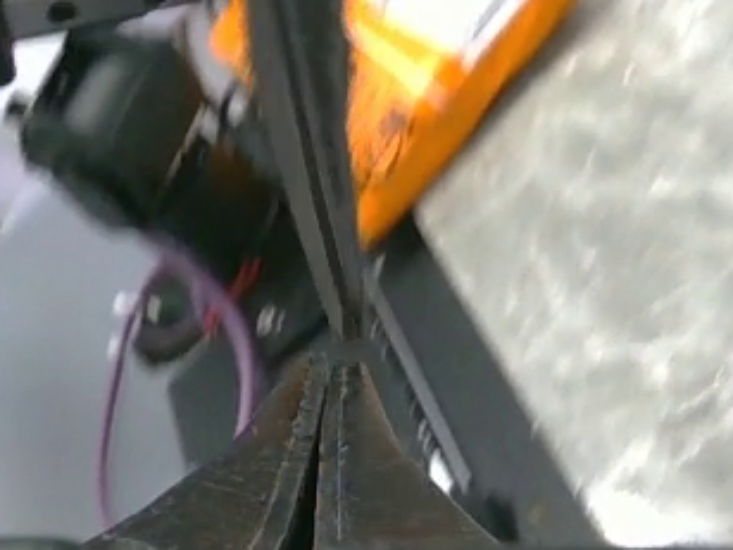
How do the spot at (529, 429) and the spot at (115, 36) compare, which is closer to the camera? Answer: the spot at (529, 429)
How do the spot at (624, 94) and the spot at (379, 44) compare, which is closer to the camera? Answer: the spot at (624, 94)
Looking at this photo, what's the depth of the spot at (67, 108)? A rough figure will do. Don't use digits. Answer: four hundred twenty-five millimetres
